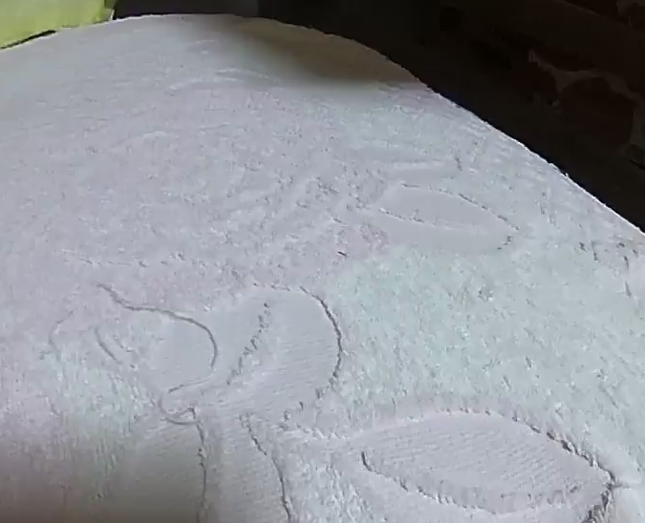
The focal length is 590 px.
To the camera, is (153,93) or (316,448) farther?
(153,93)

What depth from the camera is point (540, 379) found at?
5.27 inches

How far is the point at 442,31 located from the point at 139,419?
2.161 feet

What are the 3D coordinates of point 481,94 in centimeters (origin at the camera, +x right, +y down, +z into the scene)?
(17.2, -19.0, 61.5)

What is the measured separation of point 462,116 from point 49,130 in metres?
0.19

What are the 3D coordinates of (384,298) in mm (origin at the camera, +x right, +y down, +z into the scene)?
(16, 10, 154)

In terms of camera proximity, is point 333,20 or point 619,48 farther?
point 333,20

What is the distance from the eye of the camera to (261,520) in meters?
0.10

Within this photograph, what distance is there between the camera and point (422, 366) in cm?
13.5

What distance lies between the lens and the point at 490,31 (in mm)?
589

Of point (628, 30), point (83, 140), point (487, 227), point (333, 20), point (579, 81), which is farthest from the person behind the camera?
point (333, 20)

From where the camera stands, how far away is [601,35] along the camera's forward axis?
0.44 m

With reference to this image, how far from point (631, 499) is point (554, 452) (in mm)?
21

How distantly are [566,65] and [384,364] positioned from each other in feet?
1.62

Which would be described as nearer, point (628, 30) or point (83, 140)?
point (83, 140)

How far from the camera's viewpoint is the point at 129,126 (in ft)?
0.82

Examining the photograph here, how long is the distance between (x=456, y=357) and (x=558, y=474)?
0.04 m

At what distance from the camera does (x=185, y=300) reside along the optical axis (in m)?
0.15

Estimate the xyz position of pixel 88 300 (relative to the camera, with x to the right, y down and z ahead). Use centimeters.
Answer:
(-6.4, 0.9, 15.3)

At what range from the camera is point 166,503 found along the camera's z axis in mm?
103

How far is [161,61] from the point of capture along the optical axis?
33.4cm

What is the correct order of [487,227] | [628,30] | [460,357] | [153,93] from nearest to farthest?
[460,357] < [487,227] < [153,93] < [628,30]

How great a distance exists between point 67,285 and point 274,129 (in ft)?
0.39
